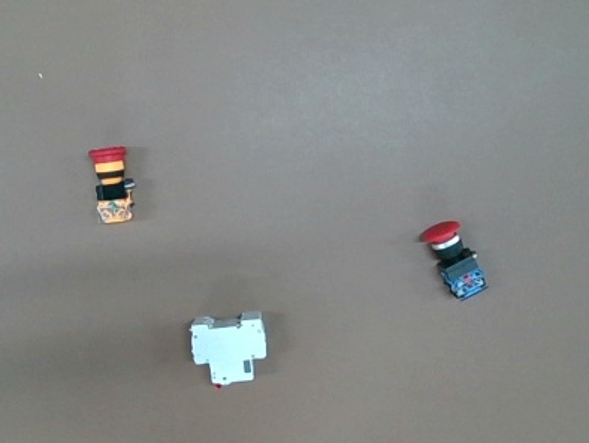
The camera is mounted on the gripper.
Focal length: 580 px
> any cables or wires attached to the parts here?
No, there are no wires attached to any of them.
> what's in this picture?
Two red mushroom-head push buttons, one with an orange base and one with a blue base, and a white T-shaped module that looks like a circuit breaker are spread out on a plain grey-brown surface.
> How far is point 262,315 from where the picture was taken? No need to be exact.
about 634 mm
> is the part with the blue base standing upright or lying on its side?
It's lying on its side.
> How far away from the viewer does the white block at 227,347 sit? No need to be exact.
about 598 mm
> Is point 29,15 in excess of 300 mm from the lens?
yes
